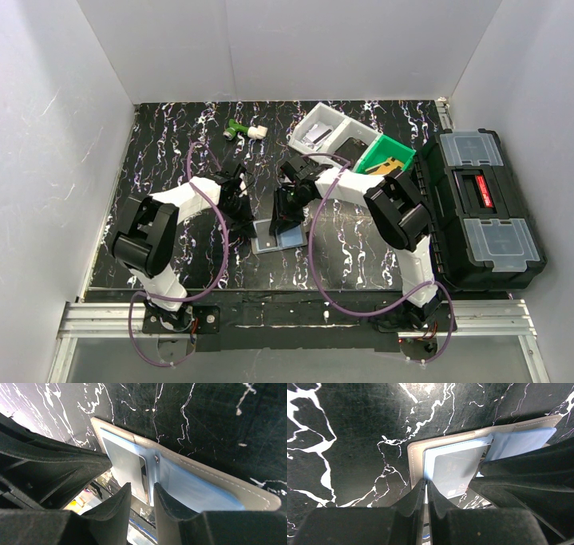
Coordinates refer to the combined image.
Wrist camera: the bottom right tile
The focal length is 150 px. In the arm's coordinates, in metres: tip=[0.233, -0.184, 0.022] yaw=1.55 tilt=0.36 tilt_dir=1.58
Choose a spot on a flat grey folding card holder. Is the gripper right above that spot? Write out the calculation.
Flat grey folding card holder: at (416, 459)
Spot straight below the gripper: (423, 477)
Gap right in the picture ~ -0.007 m
Gap up in the picture ~ 0.034 m
Picture right, in the arm's axes = (cos(yaw), sin(yaw)) = (cos(1.55), sin(1.55)) = (0.021, 1.000)
Picture up, in the arm's axes = (-sin(yaw), cos(yaw)) = (-1.000, 0.021)
Move = gap right * picture right + gap up * picture up = -0.007 * (0.021, 1.000) + 0.034 * (-1.000, 0.021) = (-0.034, -0.006) m
Target = tip + move = (0.233, -0.184) + (-0.034, -0.006) = (0.199, -0.190) m
Distance to move = sqrt((-0.034)**2 + (-0.006)**2) = 0.035 m
Lined up (within 0.02 m)? 0.035 >= 0.02, so no
